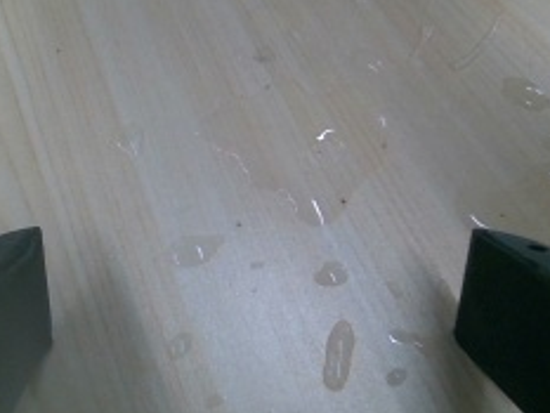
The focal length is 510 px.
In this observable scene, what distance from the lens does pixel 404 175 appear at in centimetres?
12.5

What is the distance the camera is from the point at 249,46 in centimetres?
14.3

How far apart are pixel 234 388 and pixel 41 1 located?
12.4 cm

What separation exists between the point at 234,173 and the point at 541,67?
3.54 inches

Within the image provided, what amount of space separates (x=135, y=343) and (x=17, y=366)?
28mm

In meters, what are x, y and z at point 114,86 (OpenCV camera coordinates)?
(-0.042, -0.032, 0.131)

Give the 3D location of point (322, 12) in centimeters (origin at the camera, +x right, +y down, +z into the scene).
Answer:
(1.3, -5.6, 15.3)

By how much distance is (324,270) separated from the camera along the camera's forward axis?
0.111m

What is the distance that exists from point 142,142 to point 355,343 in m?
0.067

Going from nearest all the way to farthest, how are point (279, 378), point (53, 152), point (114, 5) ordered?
1. point (279, 378)
2. point (53, 152)
3. point (114, 5)

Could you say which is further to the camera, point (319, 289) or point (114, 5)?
point (114, 5)

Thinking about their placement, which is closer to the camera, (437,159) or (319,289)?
(319,289)

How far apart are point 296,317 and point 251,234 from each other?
0.068 feet

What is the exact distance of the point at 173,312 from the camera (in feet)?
0.334

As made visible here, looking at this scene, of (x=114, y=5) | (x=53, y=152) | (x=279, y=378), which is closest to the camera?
(x=279, y=378)

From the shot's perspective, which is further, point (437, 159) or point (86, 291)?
point (437, 159)

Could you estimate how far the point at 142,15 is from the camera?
146mm

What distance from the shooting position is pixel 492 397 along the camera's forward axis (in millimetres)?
101

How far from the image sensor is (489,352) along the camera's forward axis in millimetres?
88

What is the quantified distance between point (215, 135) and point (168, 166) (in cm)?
1.4

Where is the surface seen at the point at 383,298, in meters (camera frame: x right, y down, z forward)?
(0.022, 0.019, 0.109)

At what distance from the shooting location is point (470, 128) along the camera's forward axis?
135 millimetres

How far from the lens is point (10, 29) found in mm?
139
